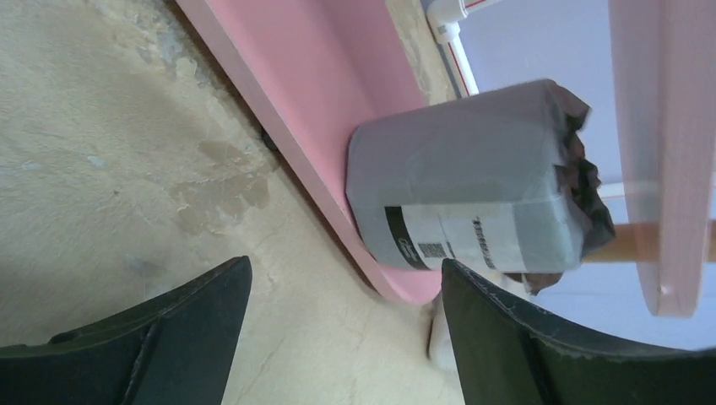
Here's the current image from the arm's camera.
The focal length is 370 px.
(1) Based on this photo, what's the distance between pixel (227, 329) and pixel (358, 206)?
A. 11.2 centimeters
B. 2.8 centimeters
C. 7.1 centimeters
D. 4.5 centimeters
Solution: A. 11.2 centimeters
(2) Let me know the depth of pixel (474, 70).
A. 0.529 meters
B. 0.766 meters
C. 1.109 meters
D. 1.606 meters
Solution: A. 0.529 meters
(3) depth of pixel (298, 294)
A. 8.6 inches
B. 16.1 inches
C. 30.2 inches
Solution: A. 8.6 inches
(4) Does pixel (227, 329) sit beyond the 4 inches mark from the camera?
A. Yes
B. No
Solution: A. Yes
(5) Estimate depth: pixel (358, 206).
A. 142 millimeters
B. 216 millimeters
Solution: B. 216 millimeters
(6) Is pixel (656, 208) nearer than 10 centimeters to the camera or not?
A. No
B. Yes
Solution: A. No
